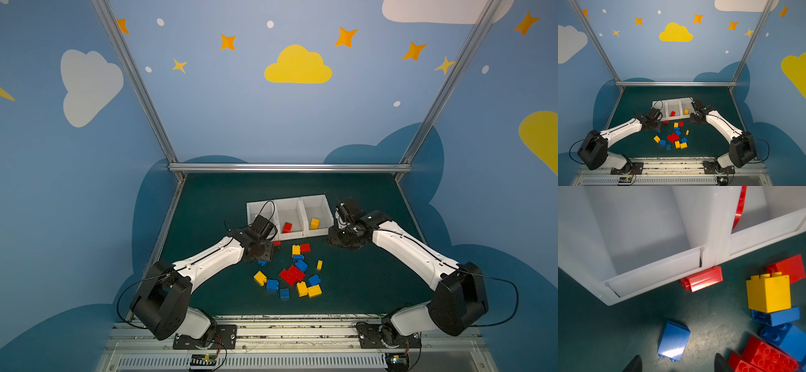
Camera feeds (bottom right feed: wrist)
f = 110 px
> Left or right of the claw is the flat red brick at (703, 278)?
right
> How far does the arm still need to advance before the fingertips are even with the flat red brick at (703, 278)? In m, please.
around 0.054 metres
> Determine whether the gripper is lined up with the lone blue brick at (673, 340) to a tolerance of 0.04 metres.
yes
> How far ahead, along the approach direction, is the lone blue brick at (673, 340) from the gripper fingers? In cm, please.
around 3.9 centimetres
